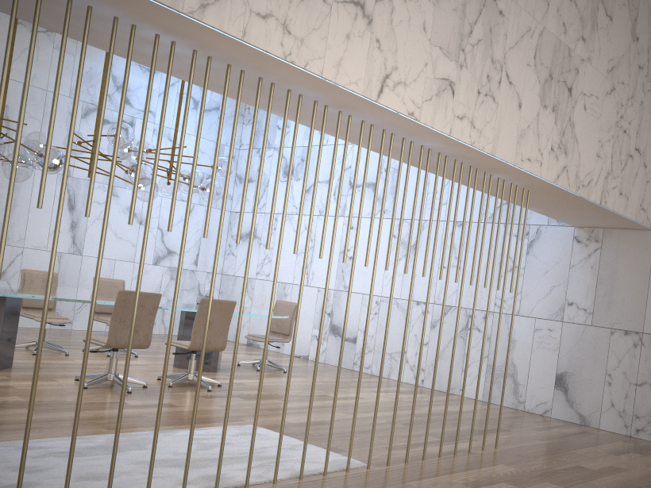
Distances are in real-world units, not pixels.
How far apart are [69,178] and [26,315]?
3.49 m

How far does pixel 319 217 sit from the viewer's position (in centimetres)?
1231

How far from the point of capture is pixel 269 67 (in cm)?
409

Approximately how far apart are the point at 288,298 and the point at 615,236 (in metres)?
5.77

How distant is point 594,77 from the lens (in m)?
6.94

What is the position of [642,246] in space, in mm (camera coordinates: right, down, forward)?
(3861, 31, 8612)

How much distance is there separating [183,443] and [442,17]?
11.7ft

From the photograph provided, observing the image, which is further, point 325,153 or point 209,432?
point 325,153

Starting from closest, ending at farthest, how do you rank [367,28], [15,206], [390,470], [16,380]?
[367,28]
[390,470]
[16,380]
[15,206]

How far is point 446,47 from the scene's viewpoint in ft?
16.6

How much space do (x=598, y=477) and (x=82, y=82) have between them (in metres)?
9.60

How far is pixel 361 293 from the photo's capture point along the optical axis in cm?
1145

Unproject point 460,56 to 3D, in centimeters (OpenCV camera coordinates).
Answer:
(98, -137, 519)

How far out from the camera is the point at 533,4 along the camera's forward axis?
234 inches

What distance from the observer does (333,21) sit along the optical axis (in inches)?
165

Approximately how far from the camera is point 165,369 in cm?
377

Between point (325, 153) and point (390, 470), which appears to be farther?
point (325, 153)

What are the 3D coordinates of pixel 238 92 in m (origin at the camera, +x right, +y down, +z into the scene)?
(-0.50, -0.86, 4.04)

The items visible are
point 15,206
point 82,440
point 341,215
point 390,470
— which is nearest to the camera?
point 82,440

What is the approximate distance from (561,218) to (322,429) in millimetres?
4219

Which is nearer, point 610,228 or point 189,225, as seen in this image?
point 610,228

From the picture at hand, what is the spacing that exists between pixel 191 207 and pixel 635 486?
9.44 meters

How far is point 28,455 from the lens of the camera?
425cm
